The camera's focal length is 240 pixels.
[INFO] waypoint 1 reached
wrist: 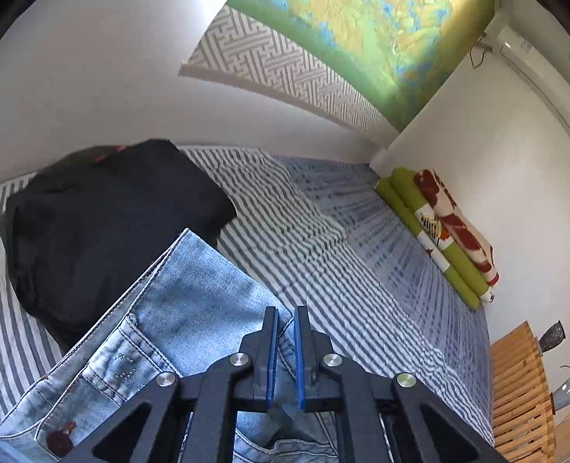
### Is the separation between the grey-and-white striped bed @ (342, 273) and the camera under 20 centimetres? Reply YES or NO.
NO

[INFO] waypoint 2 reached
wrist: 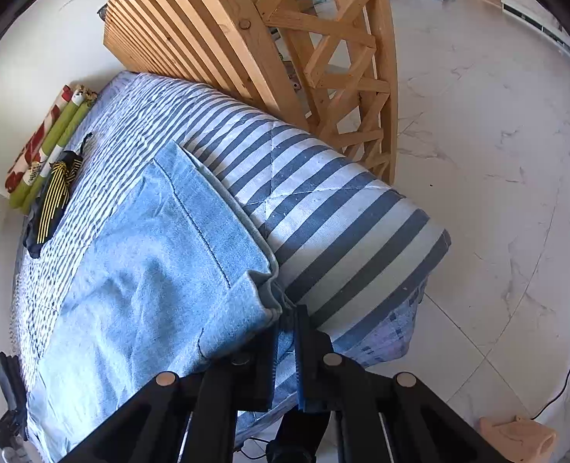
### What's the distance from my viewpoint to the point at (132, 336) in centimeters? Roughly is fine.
14

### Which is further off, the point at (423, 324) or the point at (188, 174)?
point at (423, 324)

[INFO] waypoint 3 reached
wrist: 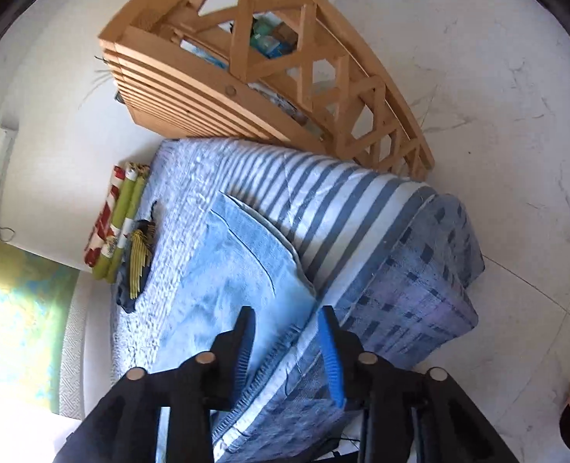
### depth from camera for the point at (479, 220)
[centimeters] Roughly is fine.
42

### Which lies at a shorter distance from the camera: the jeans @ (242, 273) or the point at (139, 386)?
point at (139, 386)

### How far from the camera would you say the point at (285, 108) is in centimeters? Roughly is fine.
28

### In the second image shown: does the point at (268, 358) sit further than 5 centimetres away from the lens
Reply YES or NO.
YES

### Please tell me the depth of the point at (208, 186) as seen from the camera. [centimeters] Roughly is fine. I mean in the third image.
38

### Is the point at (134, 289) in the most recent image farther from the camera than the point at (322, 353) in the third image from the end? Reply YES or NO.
YES

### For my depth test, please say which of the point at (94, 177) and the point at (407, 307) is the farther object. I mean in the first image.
point at (407, 307)

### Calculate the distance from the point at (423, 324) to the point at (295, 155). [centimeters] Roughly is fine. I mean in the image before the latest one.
50

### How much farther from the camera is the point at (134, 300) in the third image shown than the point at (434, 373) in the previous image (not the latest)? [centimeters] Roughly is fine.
14

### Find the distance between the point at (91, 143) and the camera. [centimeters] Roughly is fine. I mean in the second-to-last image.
41

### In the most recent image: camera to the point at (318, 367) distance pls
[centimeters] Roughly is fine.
15

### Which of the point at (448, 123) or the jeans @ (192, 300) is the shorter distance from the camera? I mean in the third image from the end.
jeans @ (192, 300)

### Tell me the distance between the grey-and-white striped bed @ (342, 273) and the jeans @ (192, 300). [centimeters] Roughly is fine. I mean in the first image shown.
39

